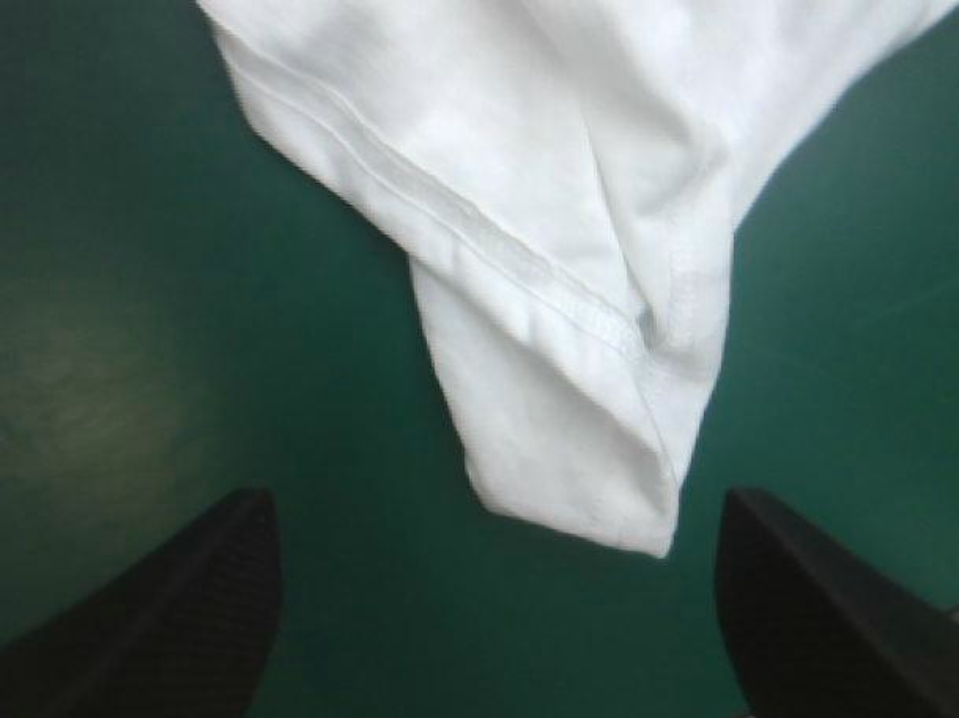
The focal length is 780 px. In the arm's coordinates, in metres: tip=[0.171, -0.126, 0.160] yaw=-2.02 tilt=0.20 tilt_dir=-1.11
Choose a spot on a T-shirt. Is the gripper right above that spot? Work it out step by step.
T-shirt: at (551, 236)
Spot straight below the gripper: (466, 409)
Offset right in the picture ≈ 0.021 m
Offset up in the picture ≈ 0.041 m
Picture right, in the arm's axes = (cos(yaw), sin(yaw)) = (cos(-2.02), sin(-2.02)) = (-0.434, -0.901)
Picture up, in the arm's axes = (-sin(yaw), cos(yaw)) = (0.901, -0.434)
Move = offset right · picture right + offset up · picture up = 0.021 · (-0.434, -0.901) + 0.041 · (0.901, -0.434) = (0.028, -0.037) m
Target = tip + move = (0.171, -0.126) + (0.028, -0.037) = (0.199, -0.163) m
Length of the move = √(0.028² + (-0.037)²) = 0.046 m
Lined up (within 0.02 m)? 0.046 ≥ 0.02, so no
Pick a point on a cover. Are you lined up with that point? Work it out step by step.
Cover: at (520, 355)
Spot straight below the gripper: (466, 409)
Offset right in the picture ≈ 0.013 m
Offset up in the picture ≈ 0.013 m
Picture right, in the arm's axes = (cos(yaw), sin(yaw)) = (cos(-2.02), sin(-2.02)) = (-0.434, -0.901)
Picture up, in the arm's axes = (-sin(yaw), cos(yaw)) = (0.901, -0.434)
Move = offset right · picture right + offset up · picture up = 0.013 · (-0.434, -0.901) + 0.013 · (0.901, -0.434) = (0.006, -0.017) m
Target = tip + move = (0.171, -0.126) + (0.006, -0.017) = (0.177, -0.143) m
Length of the move = √(0.006² + (-0.017)²) = 0.018 m
Lined up (within 0.02 m)? 0.018 < 0.02, so yes
